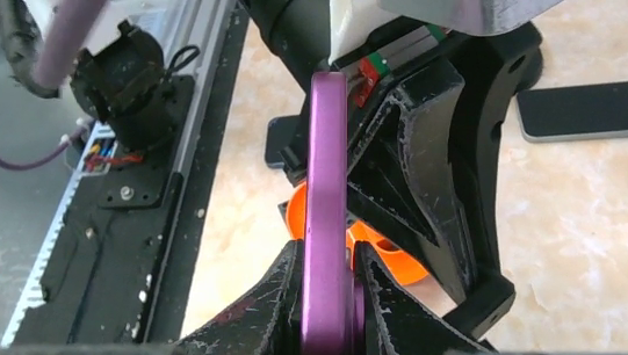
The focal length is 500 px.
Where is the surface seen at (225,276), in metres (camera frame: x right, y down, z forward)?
(-0.082, 0.093, 0.475)

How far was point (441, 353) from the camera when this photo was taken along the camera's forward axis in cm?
7.0

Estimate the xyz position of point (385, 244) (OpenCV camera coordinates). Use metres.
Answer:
(0.063, 0.058, 0.430)

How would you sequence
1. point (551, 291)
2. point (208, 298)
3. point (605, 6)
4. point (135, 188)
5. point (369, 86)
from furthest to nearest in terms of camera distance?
point (605, 6)
point (135, 188)
point (208, 298)
point (551, 291)
point (369, 86)

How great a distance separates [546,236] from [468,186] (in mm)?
290

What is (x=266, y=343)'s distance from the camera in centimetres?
7.6

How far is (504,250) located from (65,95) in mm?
575

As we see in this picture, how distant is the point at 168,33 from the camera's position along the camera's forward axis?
72.2cm

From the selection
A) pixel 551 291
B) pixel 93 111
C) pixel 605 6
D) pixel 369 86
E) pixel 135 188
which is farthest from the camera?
pixel 605 6

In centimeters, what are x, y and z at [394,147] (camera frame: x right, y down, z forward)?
(2.8, -1.0, 17.1)

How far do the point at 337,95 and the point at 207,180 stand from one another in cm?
47.0

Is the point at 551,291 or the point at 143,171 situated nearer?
the point at 551,291

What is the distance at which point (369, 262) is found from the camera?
0.120 meters

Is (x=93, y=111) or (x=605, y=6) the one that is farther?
(x=605, y=6)

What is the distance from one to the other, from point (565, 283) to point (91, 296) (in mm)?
429

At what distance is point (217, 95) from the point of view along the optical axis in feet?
2.091

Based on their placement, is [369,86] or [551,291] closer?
[369,86]

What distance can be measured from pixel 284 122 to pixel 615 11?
432mm

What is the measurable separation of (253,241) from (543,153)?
0.302 m

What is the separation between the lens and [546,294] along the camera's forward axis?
40.7 centimetres

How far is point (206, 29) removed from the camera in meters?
0.714

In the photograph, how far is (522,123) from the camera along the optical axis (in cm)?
50.9

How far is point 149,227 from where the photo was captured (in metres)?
0.522
